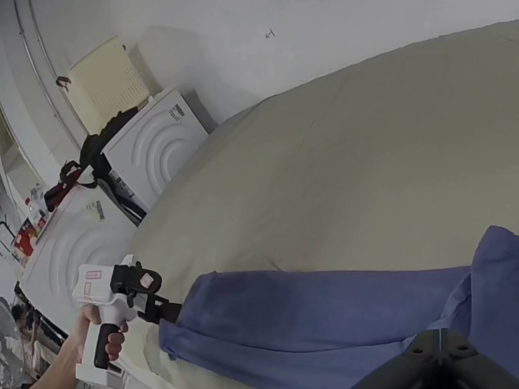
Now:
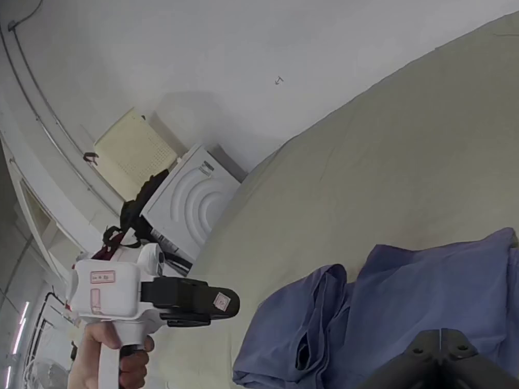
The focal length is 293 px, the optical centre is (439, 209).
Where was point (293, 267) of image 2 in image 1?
[256, 242]
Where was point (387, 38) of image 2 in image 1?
[391, 14]
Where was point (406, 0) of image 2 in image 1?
out of view
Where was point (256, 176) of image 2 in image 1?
[225, 131]
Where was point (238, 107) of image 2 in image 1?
[222, 54]
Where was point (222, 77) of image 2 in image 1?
[213, 19]
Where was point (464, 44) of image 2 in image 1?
[470, 40]
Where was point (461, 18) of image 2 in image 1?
[471, 12]
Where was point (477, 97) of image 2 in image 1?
[479, 100]
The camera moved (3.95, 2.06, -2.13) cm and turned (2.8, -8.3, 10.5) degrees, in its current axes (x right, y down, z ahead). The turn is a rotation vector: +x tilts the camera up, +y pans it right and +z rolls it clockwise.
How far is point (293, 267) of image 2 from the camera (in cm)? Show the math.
In image 1: (256, 242)
Lens distortion: too large to triangulate
Depth by eye: about 47.4 cm
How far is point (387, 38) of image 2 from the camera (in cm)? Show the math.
In image 1: (391, 14)
Lens distortion: too large to triangulate
Depth by eye: about 105.6 cm
